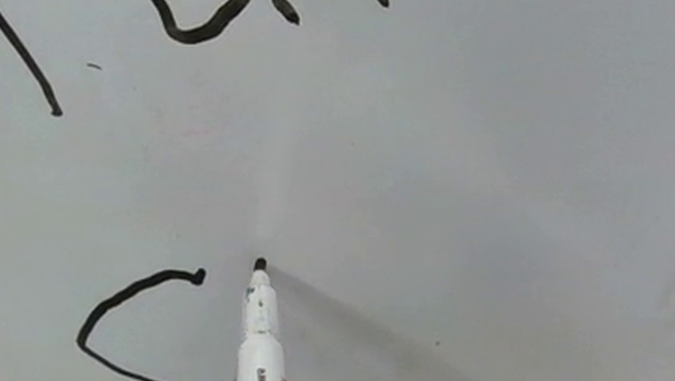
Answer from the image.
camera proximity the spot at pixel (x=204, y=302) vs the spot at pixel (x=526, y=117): spot at pixel (x=526, y=117)
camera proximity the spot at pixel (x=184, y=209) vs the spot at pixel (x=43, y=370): spot at pixel (x=184, y=209)
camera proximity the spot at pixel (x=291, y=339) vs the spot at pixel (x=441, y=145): spot at pixel (x=441, y=145)
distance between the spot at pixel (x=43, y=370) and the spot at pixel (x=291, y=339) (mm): 75
